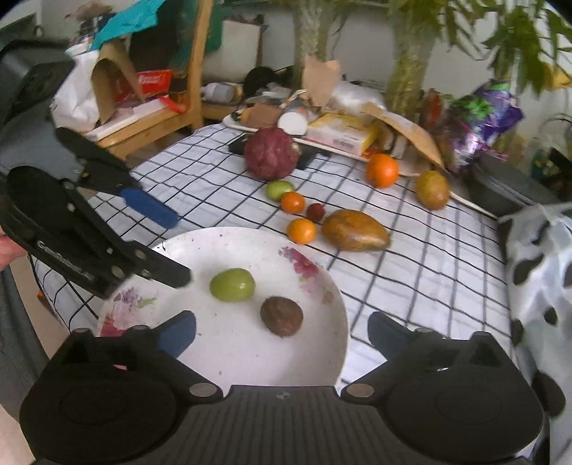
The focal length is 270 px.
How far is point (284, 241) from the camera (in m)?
0.25
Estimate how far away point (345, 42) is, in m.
0.83
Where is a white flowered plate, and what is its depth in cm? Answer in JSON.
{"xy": [233, 349], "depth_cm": 20.3}
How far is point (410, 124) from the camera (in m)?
0.42
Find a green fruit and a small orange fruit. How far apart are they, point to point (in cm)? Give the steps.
Green fruit: pixel (235, 284), depth ≈ 22.5 cm
Small orange fruit: pixel (300, 231), depth ≈ 28.4 cm
Difference in the image plane ≈ 7.7 cm
Depth difference = 28.4 − 22.5 = 5.9 cm
Straight-line distance = √(difference in the image plane² + depth difference²) = √(7.7² + 5.9²) = 9.7 cm
